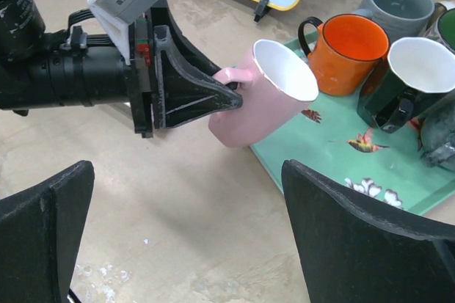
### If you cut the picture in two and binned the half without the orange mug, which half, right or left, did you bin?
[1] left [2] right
1

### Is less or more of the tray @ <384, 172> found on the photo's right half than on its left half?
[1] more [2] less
1

